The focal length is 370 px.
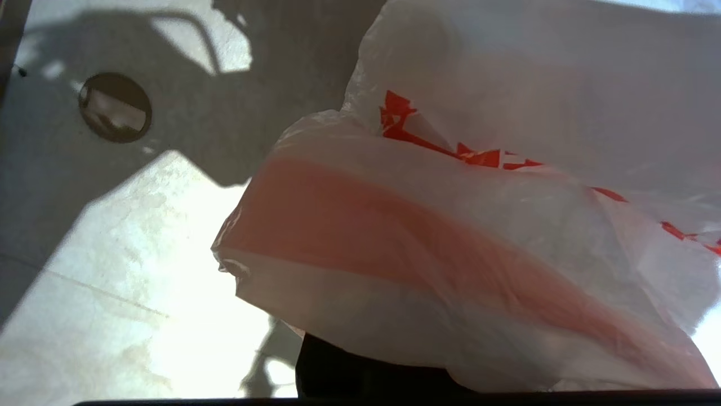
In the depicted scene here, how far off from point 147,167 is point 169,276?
0.12 meters

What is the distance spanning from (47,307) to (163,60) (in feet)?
0.94

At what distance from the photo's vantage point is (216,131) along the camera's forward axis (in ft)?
1.16

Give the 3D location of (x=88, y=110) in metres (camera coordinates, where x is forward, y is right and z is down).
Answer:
(0.340, -0.254, -0.088)

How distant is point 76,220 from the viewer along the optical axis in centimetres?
36.4

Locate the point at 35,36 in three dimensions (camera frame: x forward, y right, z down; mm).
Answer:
(321, -284, -147)

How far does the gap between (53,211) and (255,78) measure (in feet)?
0.80

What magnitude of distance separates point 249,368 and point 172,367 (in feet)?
0.28

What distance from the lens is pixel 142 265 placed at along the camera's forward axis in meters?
0.38

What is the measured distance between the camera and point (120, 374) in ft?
1.34

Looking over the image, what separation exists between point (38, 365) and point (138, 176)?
24.9 cm

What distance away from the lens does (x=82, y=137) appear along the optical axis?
34.6 centimetres

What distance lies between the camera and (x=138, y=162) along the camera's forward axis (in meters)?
0.35

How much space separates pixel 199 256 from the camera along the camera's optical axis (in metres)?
0.38

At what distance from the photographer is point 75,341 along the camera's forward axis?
15.55 inches

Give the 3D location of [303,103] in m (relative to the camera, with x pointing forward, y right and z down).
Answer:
(0.353, -0.055, -0.098)

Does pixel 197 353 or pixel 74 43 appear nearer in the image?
pixel 74 43

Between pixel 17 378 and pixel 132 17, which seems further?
pixel 17 378

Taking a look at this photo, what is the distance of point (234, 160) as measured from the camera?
360 millimetres

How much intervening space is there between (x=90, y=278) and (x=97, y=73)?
205 mm
